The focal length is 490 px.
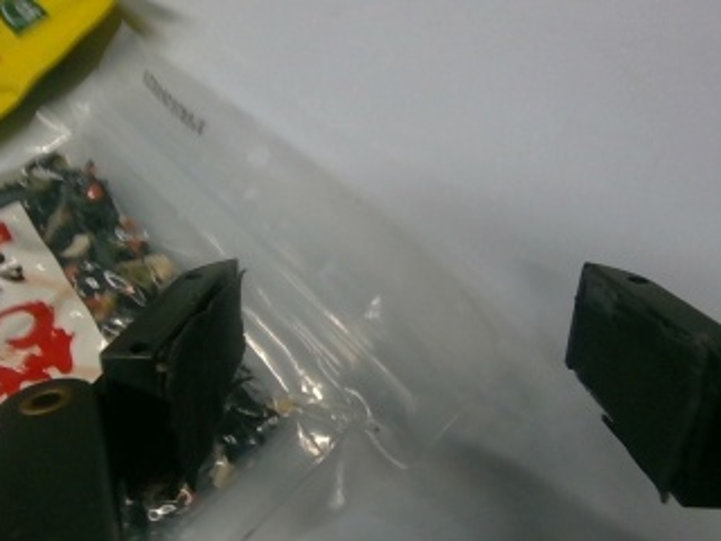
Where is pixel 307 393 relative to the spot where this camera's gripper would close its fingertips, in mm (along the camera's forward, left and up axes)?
(16, 22, -26)

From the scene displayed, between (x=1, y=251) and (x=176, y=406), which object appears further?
(x=1, y=251)

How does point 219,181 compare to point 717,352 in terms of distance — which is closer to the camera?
point 717,352

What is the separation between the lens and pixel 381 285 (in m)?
0.14

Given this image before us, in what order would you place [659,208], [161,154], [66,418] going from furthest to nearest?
[161,154]
[659,208]
[66,418]

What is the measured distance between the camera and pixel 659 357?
74 mm

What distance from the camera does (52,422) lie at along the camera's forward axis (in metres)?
0.06

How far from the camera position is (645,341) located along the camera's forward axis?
0.252 feet

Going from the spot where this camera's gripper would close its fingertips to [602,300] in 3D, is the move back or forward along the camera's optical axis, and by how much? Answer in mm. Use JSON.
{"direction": "back", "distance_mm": 23}

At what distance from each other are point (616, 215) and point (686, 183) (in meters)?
0.02

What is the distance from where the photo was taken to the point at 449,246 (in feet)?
0.47

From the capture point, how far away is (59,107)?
21.4 cm

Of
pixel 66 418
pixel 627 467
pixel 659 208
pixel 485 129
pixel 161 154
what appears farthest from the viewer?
pixel 161 154

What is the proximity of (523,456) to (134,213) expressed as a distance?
0.15m

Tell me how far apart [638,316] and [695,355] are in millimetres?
12

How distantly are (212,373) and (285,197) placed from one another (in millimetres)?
92

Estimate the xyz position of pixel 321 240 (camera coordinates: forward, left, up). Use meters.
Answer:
(0.152, 0.012, 0.009)

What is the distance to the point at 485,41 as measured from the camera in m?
0.18

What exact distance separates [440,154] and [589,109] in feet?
0.16

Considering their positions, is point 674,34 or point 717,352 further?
point 674,34

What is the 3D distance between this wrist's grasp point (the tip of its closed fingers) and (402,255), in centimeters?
3.3

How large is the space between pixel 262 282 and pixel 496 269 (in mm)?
69

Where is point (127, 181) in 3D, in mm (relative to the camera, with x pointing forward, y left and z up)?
(182, 87, 33)

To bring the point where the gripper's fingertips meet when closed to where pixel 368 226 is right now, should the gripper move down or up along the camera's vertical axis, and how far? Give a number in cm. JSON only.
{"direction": "up", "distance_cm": 2.0}

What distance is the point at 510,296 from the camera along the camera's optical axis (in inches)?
5.16

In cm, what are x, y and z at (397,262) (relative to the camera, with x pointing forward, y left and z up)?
(14.2, -1.1, 0.2)

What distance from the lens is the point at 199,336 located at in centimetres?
7.6
